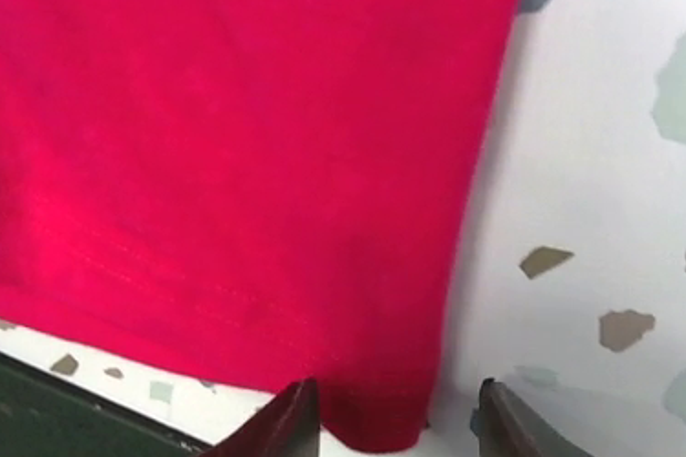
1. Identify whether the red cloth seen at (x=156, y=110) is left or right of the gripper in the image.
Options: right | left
left
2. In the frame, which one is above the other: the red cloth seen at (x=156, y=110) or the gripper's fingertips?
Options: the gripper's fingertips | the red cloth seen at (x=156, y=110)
the red cloth seen at (x=156, y=110)
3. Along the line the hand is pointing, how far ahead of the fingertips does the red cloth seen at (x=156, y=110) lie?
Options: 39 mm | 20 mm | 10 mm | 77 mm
39 mm
